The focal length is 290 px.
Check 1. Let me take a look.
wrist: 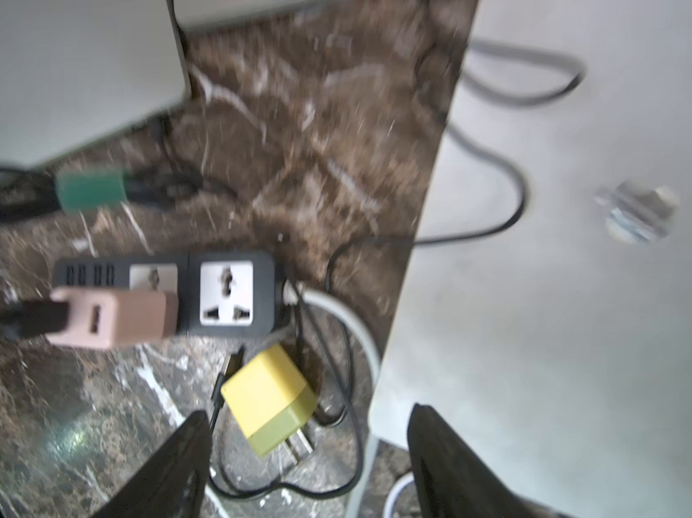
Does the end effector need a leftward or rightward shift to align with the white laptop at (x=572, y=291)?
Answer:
Right
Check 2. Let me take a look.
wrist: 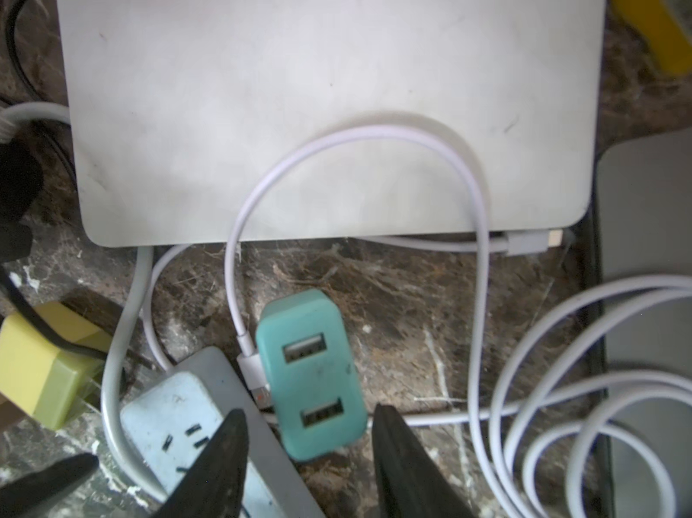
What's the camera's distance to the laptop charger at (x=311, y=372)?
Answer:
9.9 cm
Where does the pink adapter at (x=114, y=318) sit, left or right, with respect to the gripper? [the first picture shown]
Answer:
Left
